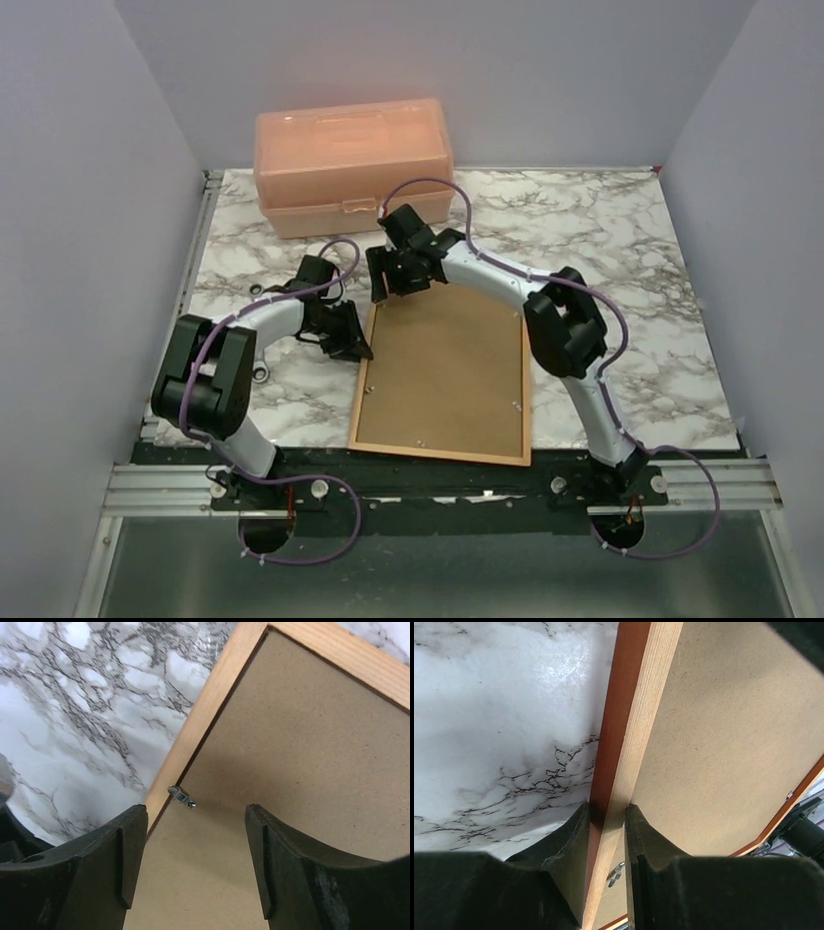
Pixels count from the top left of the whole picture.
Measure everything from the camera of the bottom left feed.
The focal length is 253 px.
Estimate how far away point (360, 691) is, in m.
0.127
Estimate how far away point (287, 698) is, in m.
0.138
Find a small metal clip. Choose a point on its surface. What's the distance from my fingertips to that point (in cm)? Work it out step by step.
Where the fingertips would meet: pixel (196, 810), depth ≈ 14.9 cm
Small metal clip: pixel (181, 796), depth ≈ 17.4 cm
Ahead = object depth - fingertip depth = 17.4 - 14.9 = 2.5 cm
Right of the fingertips ≈ -1.1 cm
Down from the fingertips ≈ -0.6 cm
Distance = sqrt(ahead^2 + right^2 + down^2) = sqrt(2.5^2 + (-1.1)^2 + (-0.6)^2) = 2.8 cm
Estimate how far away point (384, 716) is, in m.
0.128
